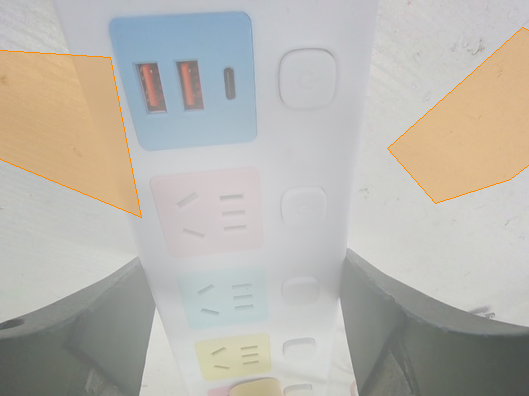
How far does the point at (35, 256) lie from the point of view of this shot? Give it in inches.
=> 5.6 in.
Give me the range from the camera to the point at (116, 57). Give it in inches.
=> Roughly 3.1 in from the viewpoint.
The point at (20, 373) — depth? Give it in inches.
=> About 2.4 in from the camera.
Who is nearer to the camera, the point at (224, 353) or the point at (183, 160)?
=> The point at (183, 160) is closer.
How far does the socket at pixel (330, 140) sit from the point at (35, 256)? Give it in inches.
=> Around 5.5 in, point to point.
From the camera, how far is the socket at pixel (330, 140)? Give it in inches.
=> 3.8 in.
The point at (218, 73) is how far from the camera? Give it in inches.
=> I'd estimate 3.3 in.
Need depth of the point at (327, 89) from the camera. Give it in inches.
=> Maybe 3.5 in.
